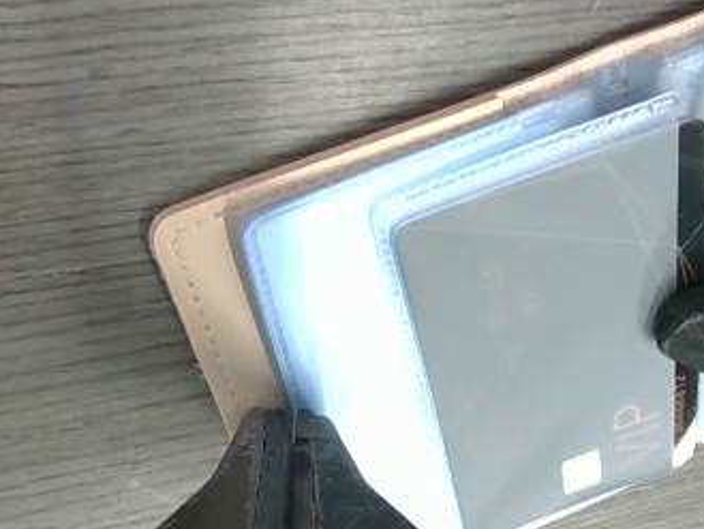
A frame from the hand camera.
Are my finger tips less than 10 cm off from the grey credit card? Reply YES or NO. YES.
Are my finger tips less than 2 cm off from the tan cover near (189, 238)? Reply YES or NO. NO.
